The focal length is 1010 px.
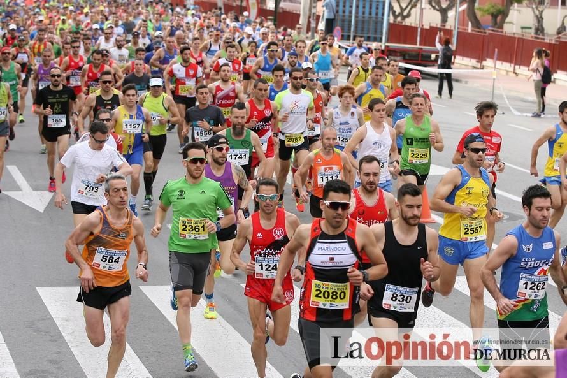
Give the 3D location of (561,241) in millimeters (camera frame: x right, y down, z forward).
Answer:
(3674, 690, 13359)

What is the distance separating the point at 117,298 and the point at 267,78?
1308cm

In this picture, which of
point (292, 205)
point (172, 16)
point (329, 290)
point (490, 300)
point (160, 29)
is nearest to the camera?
point (329, 290)

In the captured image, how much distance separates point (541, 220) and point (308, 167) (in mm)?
4532

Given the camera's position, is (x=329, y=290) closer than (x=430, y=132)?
Yes

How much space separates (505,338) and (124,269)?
3.22 m

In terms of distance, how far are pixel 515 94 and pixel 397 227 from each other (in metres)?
25.2

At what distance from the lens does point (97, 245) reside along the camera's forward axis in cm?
852

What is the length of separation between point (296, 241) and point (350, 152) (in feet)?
15.6

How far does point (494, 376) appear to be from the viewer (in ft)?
28.7

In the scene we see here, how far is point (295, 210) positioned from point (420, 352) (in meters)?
6.00

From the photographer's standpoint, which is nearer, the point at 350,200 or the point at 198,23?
the point at 350,200

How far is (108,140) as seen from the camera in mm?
12836

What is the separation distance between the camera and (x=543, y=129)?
24391 mm

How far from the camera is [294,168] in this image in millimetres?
15953

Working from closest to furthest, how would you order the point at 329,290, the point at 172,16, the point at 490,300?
the point at 329,290 < the point at 490,300 < the point at 172,16

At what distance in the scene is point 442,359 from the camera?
9234 millimetres

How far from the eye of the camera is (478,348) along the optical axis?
909 cm

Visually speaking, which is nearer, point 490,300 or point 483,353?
point 483,353

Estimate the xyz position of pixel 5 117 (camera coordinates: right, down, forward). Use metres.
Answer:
(-4.38, -1.12, 15.91)

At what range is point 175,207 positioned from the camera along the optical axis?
9.45m

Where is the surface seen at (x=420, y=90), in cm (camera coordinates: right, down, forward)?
(235, -169, 1731)

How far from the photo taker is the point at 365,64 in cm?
1988
